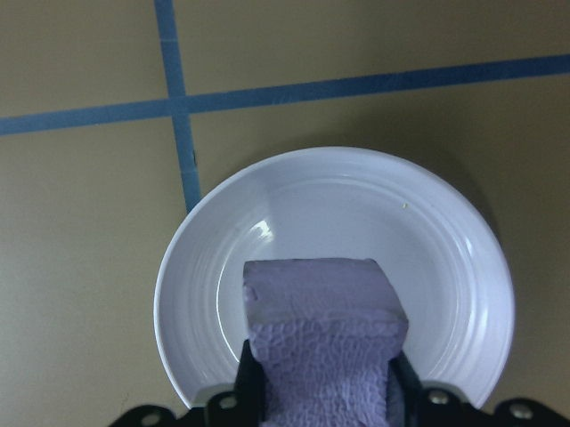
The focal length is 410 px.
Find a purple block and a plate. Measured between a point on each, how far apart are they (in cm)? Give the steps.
Purple block: pixel (327, 322), depth ≈ 13.6 cm
Plate: pixel (327, 202), depth ≈ 23.3 cm
Offset across the image ≈ 4.3 cm
Depth offset = 23.3 − 13.6 = 9.7 cm
Distance = √(offset across the image² + depth offset²) = √(4.3² + 9.7²) = 10.6 cm
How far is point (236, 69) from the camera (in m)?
0.225
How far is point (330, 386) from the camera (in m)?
0.140
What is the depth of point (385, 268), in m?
0.243
